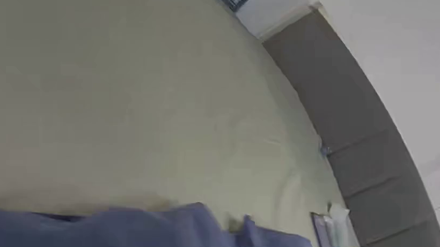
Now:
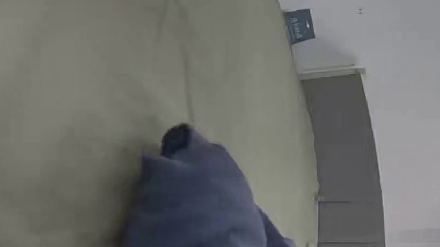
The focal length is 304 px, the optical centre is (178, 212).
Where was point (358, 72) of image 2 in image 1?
[315, 8]
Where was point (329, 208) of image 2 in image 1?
[342, 158]
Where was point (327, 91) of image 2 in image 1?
[291, 42]
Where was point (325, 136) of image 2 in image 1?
[308, 86]
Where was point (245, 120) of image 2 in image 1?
[89, 91]
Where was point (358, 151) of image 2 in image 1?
[348, 85]
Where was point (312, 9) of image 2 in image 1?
out of view
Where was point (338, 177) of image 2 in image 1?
[338, 121]
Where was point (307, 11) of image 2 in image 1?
out of view
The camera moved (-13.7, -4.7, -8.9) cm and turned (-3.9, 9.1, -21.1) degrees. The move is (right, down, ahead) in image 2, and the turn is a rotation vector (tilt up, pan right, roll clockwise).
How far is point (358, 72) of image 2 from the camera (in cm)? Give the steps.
In image 1: (315, 8)
Lens distortion: too large to triangulate
Depth ≈ 117.9 cm
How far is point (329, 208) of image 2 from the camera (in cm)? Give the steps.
In image 1: (342, 158)
Lens distortion: too large to triangulate
Depth ≈ 107.2 cm
